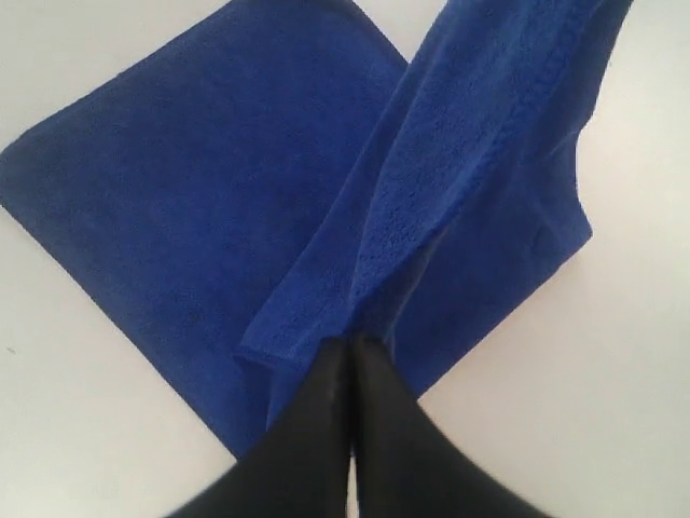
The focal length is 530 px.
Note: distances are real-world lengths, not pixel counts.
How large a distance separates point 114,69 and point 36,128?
73 mm

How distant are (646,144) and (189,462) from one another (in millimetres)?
433

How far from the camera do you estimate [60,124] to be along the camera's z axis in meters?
0.362

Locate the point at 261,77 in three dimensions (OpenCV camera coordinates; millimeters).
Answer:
(-61, -119, 401)

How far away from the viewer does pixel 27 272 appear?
346 millimetres

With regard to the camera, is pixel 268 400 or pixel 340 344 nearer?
pixel 340 344

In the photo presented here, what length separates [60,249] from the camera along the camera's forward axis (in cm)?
34.2

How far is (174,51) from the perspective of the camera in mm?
396

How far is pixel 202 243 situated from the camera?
1.169 ft

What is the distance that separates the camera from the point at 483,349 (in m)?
0.384

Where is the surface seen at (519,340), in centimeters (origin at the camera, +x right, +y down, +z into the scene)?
(12.9, 7.7, 39.0)

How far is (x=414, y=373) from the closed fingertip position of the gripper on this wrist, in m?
0.256

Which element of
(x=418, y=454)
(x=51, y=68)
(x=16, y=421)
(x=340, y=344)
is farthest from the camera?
(x=51, y=68)

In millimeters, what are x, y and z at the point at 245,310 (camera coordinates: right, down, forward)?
(-64, 49, 347)

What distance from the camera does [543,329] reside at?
39.6 cm

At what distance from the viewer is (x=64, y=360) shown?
0.336m

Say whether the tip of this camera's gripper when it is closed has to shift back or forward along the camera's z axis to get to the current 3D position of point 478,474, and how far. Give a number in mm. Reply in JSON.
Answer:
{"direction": "back", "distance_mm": 50}

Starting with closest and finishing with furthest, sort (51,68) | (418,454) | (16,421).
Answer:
(418,454) < (16,421) < (51,68)

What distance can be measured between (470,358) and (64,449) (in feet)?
0.880

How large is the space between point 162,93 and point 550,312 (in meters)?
0.327

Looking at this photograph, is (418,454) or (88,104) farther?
(88,104)

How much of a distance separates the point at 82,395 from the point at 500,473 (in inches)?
10.88

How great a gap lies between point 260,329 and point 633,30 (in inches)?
16.89

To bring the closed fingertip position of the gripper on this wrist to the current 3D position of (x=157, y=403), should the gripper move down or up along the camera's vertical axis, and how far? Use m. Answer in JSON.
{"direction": "down", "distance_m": 0.074}

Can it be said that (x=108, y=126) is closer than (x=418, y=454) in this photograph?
No

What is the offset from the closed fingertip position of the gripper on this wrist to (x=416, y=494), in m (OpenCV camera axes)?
(0.007, -0.001, -0.057)

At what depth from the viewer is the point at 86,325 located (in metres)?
0.343
